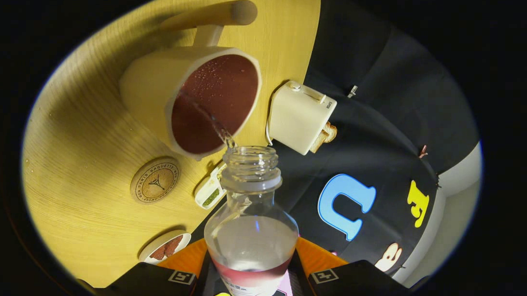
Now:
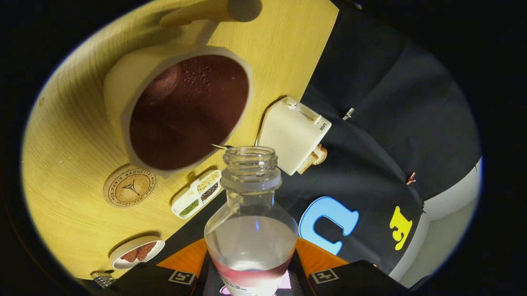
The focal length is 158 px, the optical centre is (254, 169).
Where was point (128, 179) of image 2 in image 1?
[153, 175]
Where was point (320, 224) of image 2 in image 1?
[338, 202]
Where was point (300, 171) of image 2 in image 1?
[313, 150]
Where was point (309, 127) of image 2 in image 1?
[315, 107]
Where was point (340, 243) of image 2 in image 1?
[359, 221]
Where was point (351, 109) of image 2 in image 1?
[355, 86]
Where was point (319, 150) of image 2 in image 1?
[329, 128]
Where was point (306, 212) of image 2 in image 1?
[324, 190]
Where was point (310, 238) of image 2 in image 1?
[329, 217]
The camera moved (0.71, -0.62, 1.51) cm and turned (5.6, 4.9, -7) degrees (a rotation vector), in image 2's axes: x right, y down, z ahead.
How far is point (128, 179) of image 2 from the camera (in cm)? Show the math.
Match in image 1: (153, 175)
Lens distortion: too large to triangulate
Estimated depth ≈ 15.8 cm
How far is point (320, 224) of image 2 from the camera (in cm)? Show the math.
Match in image 1: (338, 202)
Lens distortion: too large to triangulate
Estimated depth ≈ 60.4 cm
